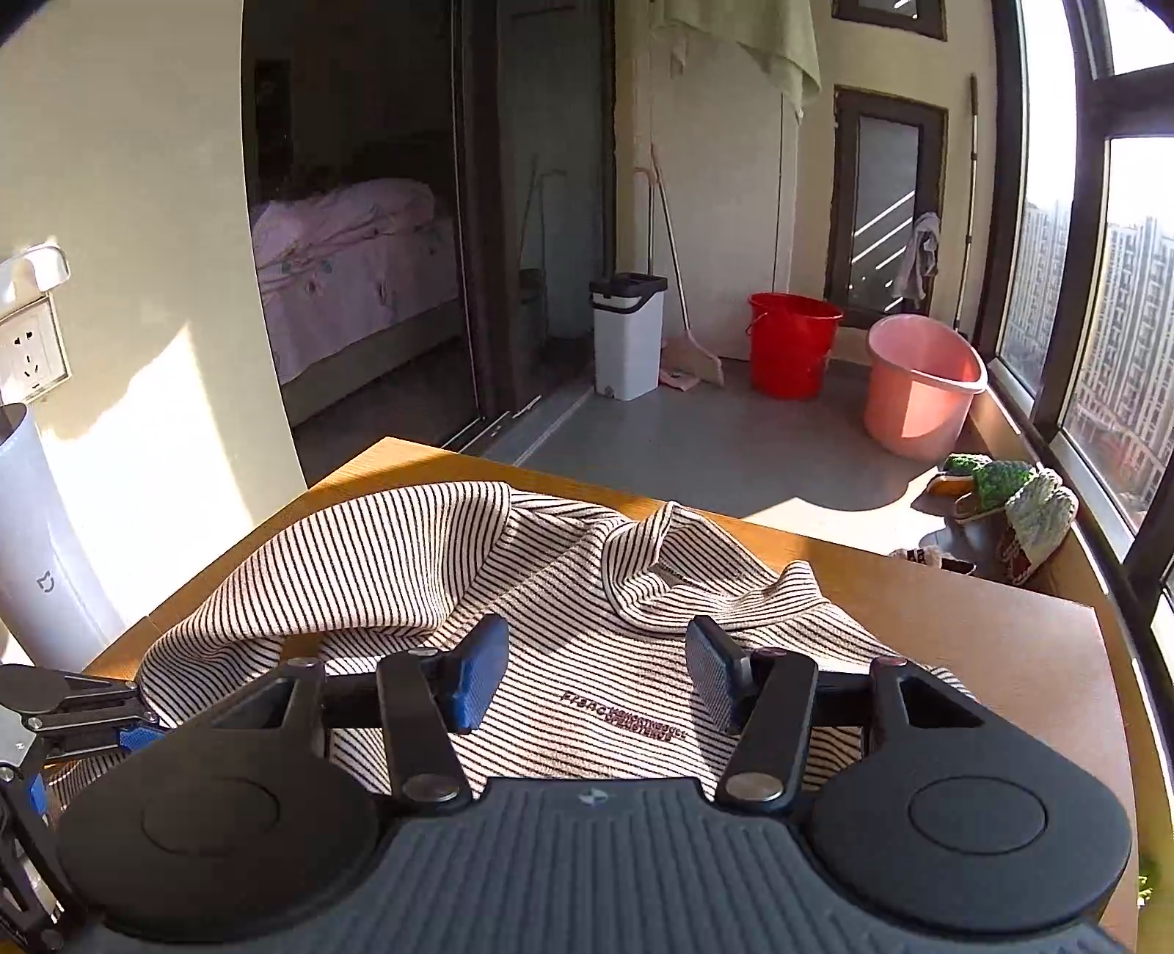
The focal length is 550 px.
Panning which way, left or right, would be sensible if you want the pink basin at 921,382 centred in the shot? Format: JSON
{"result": "right"}

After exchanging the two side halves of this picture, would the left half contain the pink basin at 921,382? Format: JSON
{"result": "yes"}

